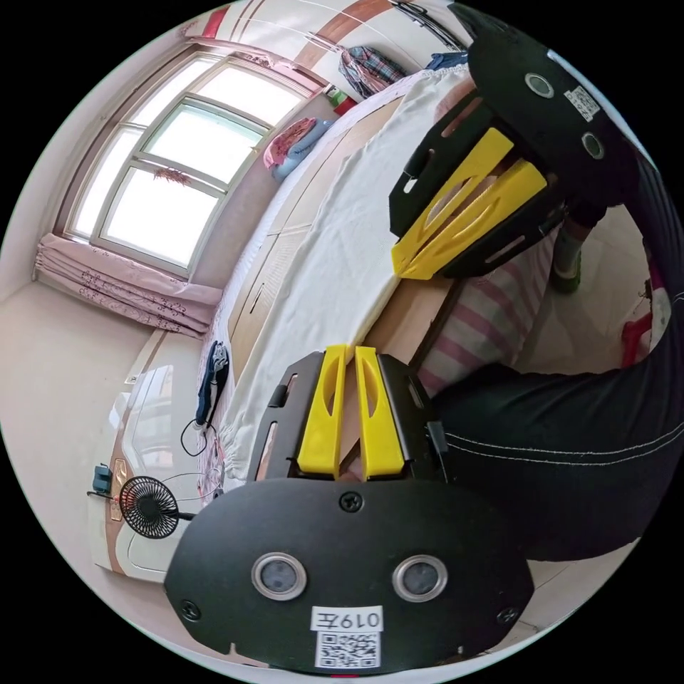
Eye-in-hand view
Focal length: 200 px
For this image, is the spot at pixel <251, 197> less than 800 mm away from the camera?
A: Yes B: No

B

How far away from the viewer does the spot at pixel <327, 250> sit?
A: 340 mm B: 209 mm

A

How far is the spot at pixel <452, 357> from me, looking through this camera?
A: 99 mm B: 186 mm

B

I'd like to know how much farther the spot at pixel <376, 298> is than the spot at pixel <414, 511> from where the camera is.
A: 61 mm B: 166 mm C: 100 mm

B

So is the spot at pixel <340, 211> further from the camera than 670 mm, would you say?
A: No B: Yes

A

